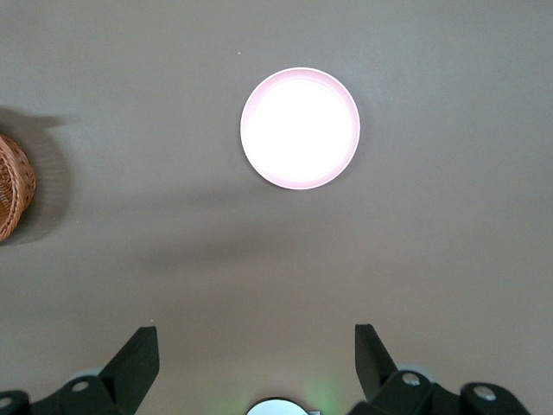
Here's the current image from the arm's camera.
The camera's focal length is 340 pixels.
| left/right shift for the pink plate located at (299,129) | Right 2 in |
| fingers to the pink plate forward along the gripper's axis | 16 in |
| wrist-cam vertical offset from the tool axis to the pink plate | Up 6 in |
